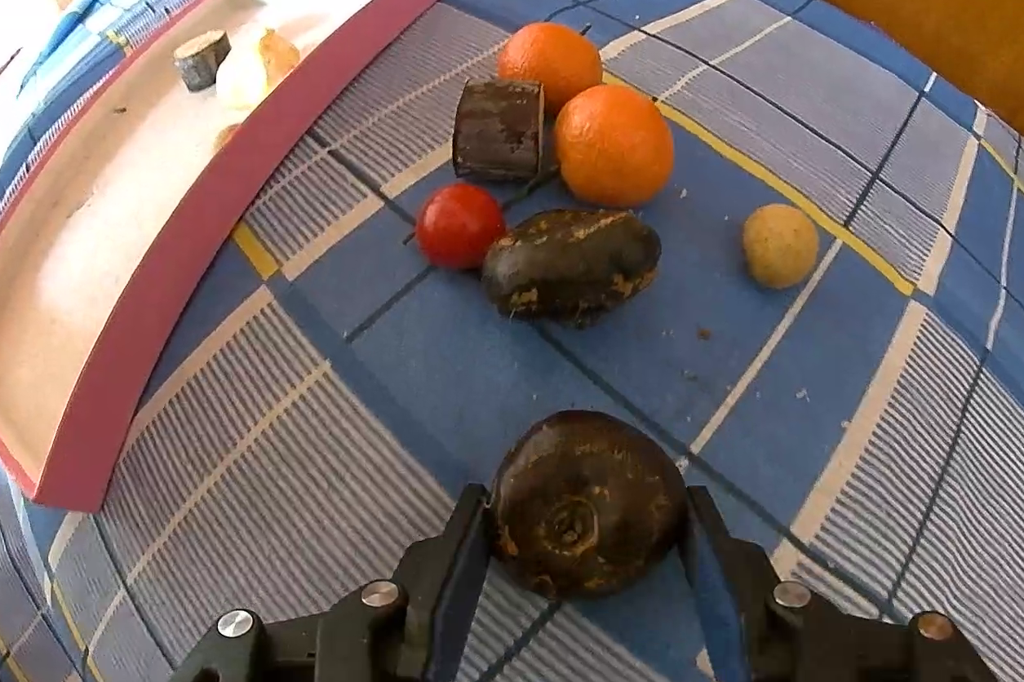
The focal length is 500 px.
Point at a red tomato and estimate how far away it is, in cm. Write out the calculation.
Location: (461, 225)
Edge pixels: (432, 264), (484, 189)
Size in the image = √((484 − 432)² + (264 − 189)²) = 91 px
Physical size ≈ 2.7 cm
Distance = focal length × physical size / size in the image = 500 × 2.7 / 91 = 14.8 cm
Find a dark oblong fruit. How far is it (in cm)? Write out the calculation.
Location: (571, 266)
Edge pixels: (483, 262), (656, 269)
Size in the image = √((656 − 483)² + (269 − 262)²) = 173 px
Physical size ≈ 4.3 cm
Distance = focal length × physical size / size in the image = 500 × 4.3 / 173 = 12.4 cm
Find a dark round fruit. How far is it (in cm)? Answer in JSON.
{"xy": [587, 513], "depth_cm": 10.5}
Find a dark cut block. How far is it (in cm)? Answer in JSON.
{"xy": [499, 130], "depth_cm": 14.2}
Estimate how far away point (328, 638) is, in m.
0.06
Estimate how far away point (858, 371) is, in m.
0.15
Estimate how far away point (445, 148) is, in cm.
17.3
